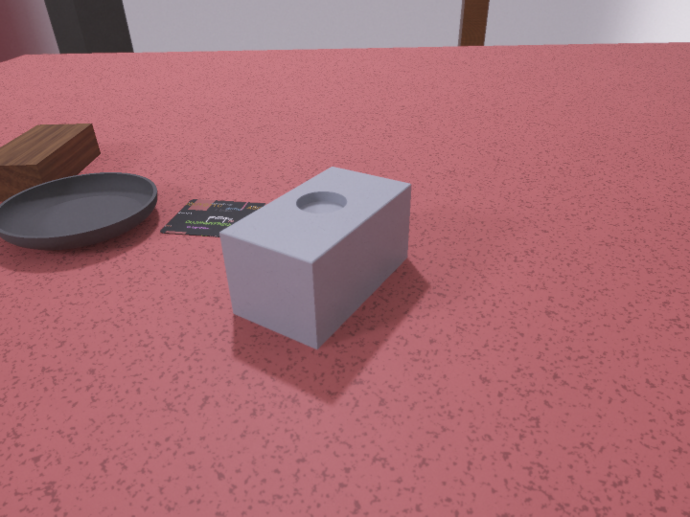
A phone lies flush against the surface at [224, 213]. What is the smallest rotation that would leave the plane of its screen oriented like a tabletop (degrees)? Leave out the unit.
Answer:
0
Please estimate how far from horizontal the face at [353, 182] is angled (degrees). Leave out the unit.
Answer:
0
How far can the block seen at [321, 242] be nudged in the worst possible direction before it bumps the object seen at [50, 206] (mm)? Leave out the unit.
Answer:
110
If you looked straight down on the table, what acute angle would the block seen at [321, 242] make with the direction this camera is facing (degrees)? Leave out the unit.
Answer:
33
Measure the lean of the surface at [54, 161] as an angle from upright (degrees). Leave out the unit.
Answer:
0
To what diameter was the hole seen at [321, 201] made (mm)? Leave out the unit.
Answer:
27
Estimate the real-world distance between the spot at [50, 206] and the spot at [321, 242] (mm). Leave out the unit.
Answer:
256
